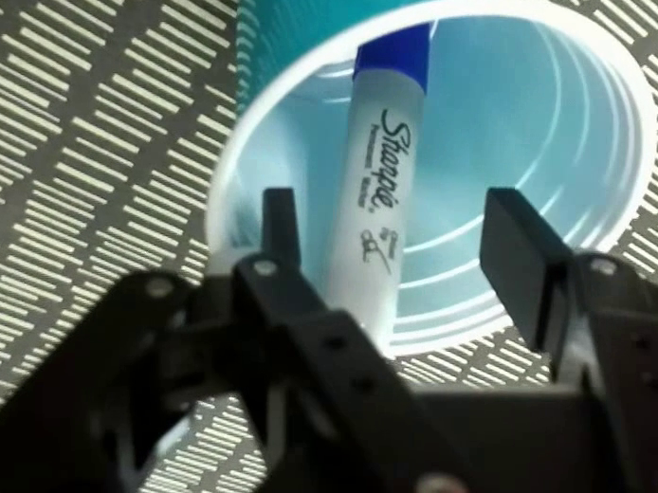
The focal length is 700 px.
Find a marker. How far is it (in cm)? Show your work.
Pixel: (368, 245)
Endpoints: (342, 176), (411, 186)
Apparent size = √((411 - 342)² + (186 - 176)²) = 70 px
Real size ≈ 1.7 cm
Depth = focal length · real size / apparent size = 700 · 1.7 / 70 = 17.0 cm
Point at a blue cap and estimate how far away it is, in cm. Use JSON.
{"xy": [397, 53], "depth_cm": 19.1}
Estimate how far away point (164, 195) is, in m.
0.283
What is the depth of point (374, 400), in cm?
8.5
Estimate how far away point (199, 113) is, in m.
0.265
